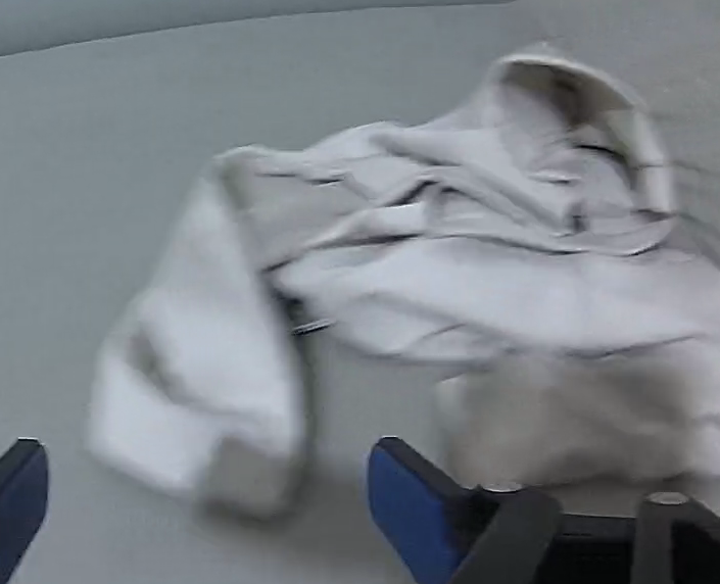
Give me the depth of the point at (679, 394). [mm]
281
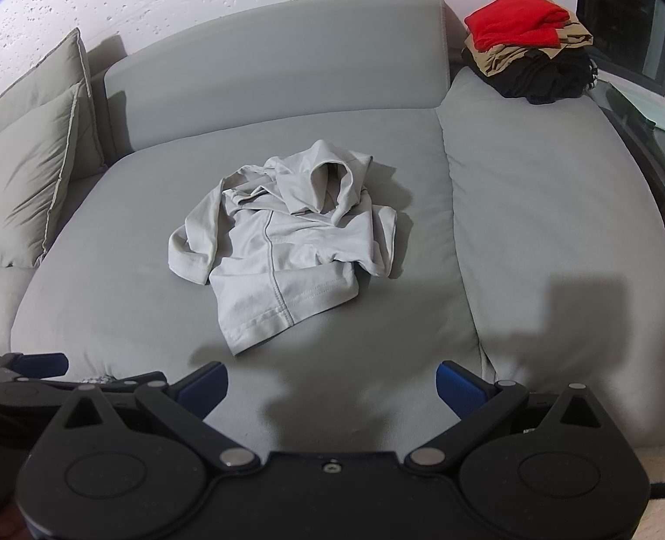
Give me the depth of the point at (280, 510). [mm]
41
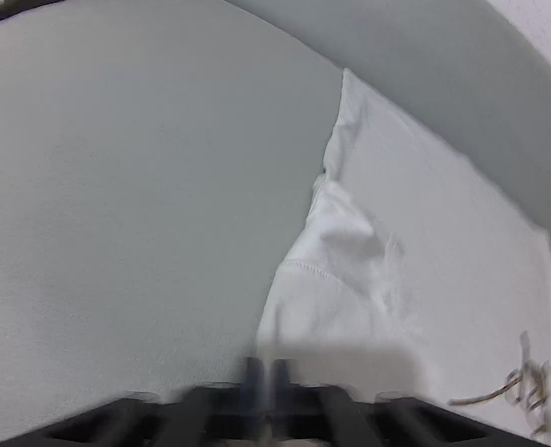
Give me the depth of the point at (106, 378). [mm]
143
